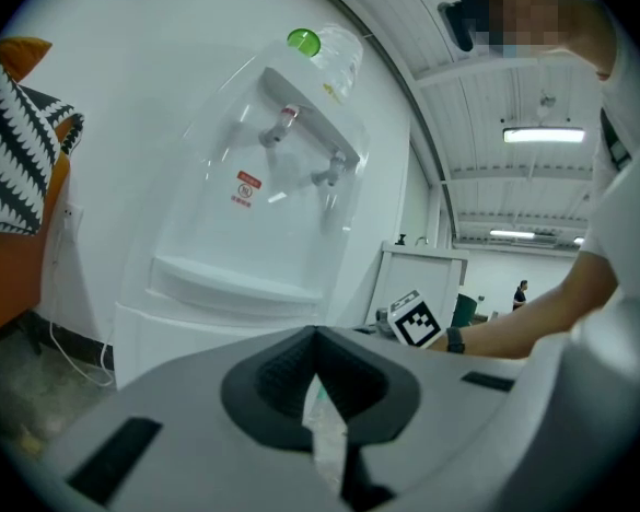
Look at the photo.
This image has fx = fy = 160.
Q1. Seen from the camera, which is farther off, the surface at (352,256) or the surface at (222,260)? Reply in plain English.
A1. The surface at (352,256) sits farther back.

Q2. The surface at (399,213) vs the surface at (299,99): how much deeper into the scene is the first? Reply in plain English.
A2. Roughly 40.5 inches farther from the camera.

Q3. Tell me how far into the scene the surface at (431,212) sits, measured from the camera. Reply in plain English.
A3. 101.3 inches.

